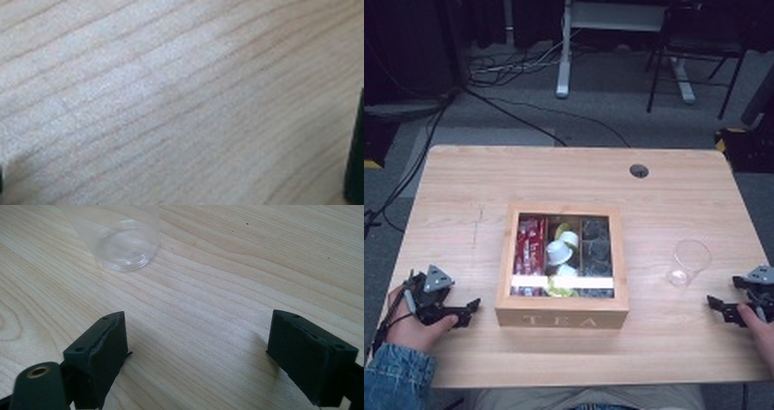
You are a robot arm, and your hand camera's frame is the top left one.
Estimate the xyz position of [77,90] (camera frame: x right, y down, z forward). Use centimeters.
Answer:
(-2.5, -0.3, 10.9)

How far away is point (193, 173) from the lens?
10.2 cm

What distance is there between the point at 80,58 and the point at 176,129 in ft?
0.10

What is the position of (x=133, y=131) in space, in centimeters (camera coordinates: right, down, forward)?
(-1.1, 0.7, 10.5)

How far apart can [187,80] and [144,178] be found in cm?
2.7

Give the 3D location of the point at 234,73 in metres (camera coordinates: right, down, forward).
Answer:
(0.012, -0.007, 0.115)

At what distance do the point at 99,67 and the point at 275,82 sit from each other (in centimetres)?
4.2

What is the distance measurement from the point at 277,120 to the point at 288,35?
0.03 metres

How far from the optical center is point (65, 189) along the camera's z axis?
0.10 meters

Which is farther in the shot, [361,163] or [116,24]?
[116,24]

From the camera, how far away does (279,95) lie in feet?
0.37

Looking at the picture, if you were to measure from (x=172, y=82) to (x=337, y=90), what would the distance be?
0.129ft

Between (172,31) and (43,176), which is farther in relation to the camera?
(172,31)

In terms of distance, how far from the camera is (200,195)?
3.91 inches

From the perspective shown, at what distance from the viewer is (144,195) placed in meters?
0.10

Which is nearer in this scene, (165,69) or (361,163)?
(361,163)

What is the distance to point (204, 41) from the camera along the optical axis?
11.8 centimetres

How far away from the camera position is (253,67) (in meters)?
0.12

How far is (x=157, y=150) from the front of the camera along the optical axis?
0.339 feet

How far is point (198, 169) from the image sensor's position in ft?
0.34

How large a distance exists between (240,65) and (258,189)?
3.1 cm
